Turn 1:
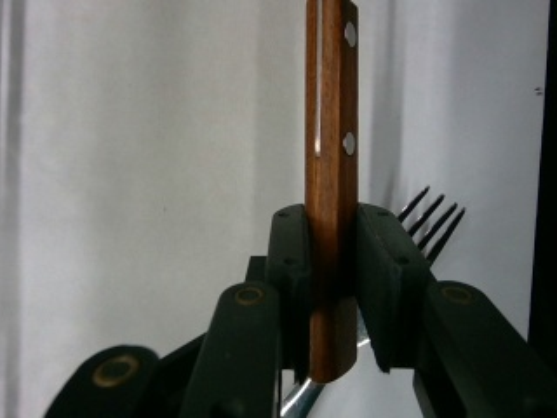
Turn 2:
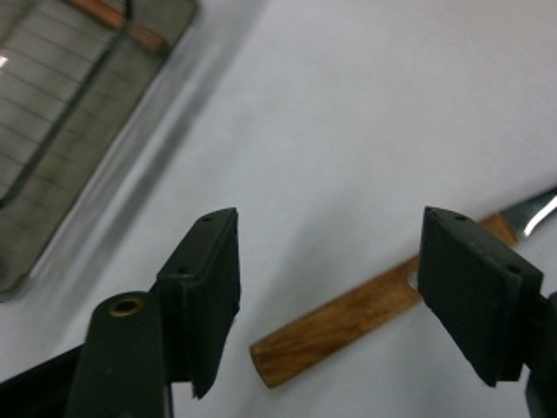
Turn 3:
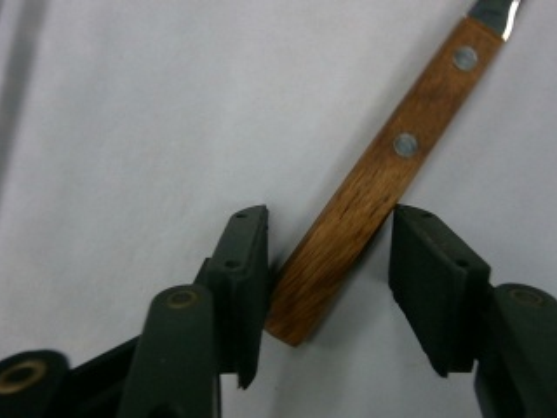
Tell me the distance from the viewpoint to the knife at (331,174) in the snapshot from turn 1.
About 84 mm

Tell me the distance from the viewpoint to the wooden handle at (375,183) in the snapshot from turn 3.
About 100 mm

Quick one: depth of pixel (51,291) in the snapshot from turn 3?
About 113 mm

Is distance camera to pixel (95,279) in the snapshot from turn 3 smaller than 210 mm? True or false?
True

